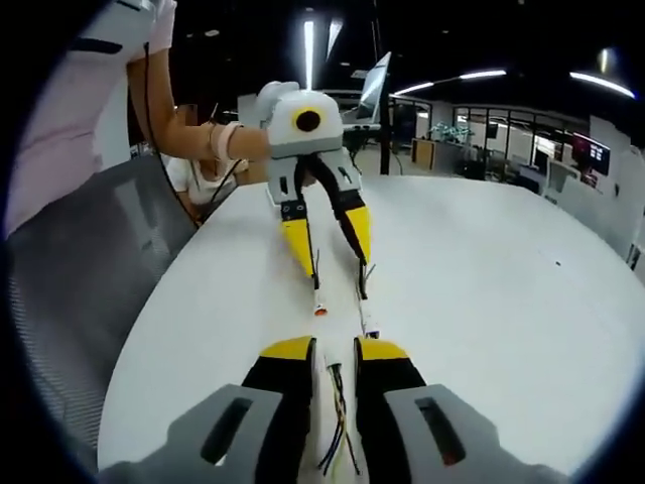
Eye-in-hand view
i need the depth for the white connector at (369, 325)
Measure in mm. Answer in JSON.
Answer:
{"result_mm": 164}
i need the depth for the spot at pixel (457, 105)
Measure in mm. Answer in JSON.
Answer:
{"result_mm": 4356}
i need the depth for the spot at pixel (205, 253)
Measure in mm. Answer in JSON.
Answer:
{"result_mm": 262}
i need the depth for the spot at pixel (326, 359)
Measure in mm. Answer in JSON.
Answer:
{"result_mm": 138}
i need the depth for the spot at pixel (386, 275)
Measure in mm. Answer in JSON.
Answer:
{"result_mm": 218}
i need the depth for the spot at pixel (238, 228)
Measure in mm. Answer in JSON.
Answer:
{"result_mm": 325}
